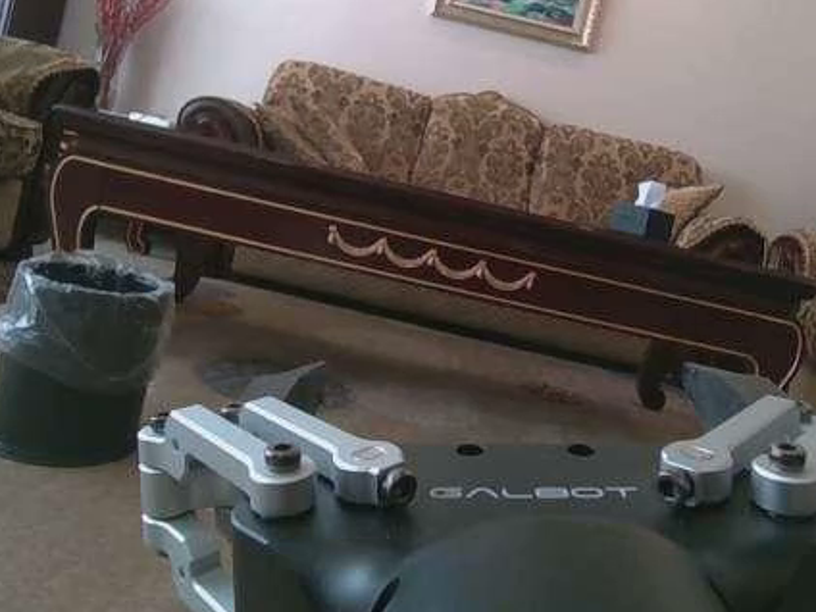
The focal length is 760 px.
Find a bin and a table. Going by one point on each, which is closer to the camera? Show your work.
Bin: at (72, 355), depth ≈ 107.8 cm
Table: at (403, 229), depth ≈ 163.1 cm
Depths: 107.8 < 163.1
Closer: bin
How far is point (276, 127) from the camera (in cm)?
295.0
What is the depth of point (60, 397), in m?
1.081
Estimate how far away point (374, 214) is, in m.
1.627
